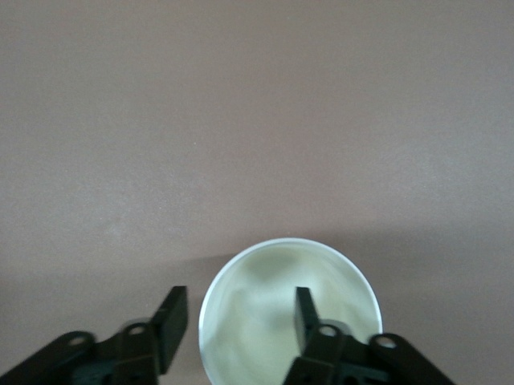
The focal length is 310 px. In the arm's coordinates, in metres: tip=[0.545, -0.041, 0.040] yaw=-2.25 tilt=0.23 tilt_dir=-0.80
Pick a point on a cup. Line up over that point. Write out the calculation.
Cup: at (249, 345)
Spot straight below the gripper: (241, 303)
Gap right in the picture ≈ 0.004 m
Gap up in the picture ≈ -0.025 m
Picture right, in the arm's axes = (cos(yaw), sin(yaw)) = (cos(-2.25), sin(-2.25)) = (-0.628, -0.778)
Picture up, in the arm's axes = (-sin(yaw), cos(yaw)) = (0.778, -0.628)
Move = gap right × picture right + gap up × picture up = 0.004 × (-0.628, -0.778) + (-0.025) × (0.778, -0.628) = (-0.022, 0.013) m
Target = tip + move = (0.545, -0.041) + (-0.022, 0.013) = (0.523, -0.028) m
Distance to move = √((-0.022)² + 0.013²) = 0.026 m
Already lined up (within 0.02 m)? 0.026 ≥ 0.02, so no
